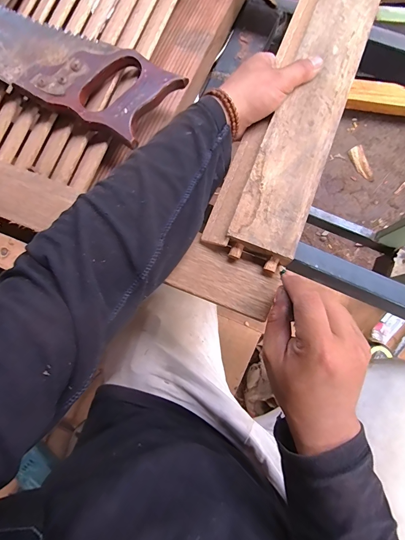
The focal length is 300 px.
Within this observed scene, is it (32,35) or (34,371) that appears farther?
(32,35)

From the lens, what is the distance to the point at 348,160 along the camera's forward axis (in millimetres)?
1535

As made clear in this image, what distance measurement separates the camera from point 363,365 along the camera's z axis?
22.2 cm

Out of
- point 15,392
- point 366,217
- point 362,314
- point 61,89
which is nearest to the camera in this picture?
point 15,392

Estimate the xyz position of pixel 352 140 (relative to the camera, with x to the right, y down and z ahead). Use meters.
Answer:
(0.788, -0.681, 1.540)

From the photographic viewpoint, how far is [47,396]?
20.2 cm

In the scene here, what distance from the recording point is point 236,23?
45.2cm

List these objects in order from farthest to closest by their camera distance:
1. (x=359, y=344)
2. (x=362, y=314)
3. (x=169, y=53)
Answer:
(x=362, y=314), (x=169, y=53), (x=359, y=344)

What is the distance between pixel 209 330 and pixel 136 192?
316 mm

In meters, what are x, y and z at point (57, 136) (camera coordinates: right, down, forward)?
(-0.175, -0.161, 0.358)

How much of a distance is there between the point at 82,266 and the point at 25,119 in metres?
0.261

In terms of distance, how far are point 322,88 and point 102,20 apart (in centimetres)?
29.1

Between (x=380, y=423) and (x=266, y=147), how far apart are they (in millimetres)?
398

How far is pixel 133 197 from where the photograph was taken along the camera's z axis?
0.250 m

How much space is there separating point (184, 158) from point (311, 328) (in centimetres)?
18.4

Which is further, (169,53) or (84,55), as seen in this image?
(169,53)

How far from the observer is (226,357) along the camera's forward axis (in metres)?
0.762

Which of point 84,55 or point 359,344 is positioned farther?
point 84,55

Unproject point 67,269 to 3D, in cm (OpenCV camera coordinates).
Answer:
(-9.9, 0.0, 22.2)

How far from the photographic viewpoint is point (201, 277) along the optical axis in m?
0.310

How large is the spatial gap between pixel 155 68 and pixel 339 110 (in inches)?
8.37

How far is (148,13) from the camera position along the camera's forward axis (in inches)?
14.71

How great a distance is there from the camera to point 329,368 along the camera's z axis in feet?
0.701
